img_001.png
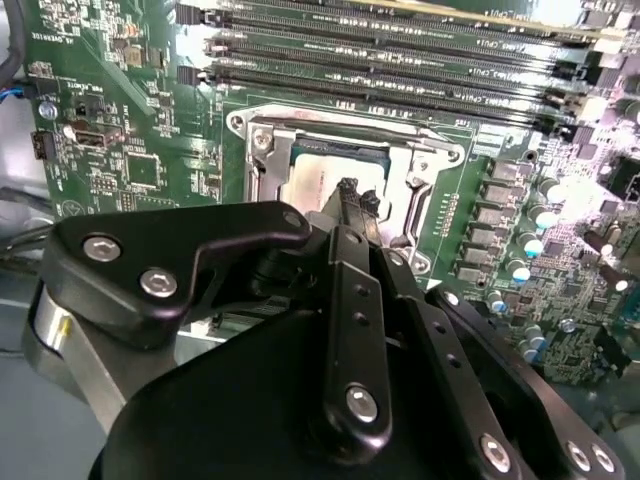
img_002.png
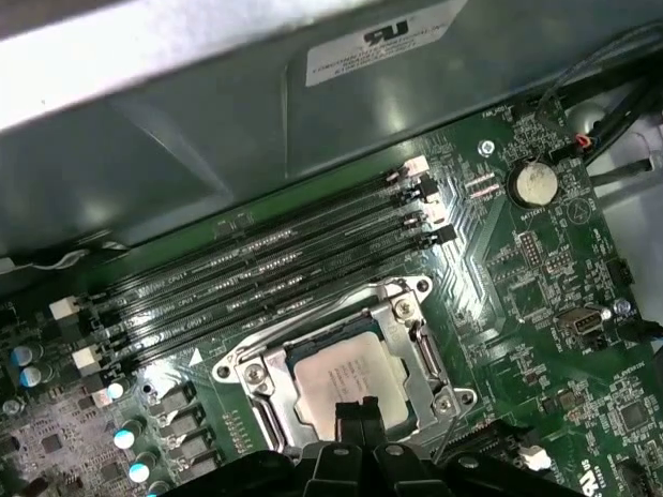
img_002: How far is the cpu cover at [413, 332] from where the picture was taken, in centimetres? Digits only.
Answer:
18.4
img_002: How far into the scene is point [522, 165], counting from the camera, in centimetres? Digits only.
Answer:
19.1
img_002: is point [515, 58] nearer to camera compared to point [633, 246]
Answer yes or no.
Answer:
Yes.
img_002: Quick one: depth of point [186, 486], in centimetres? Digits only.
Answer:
9.1
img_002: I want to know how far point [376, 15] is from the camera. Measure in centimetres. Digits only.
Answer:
6.6
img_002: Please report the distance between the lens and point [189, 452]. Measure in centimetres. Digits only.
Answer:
17.3
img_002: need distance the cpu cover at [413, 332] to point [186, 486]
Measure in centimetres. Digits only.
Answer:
11.6
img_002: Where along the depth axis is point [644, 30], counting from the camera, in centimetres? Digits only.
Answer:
15.9
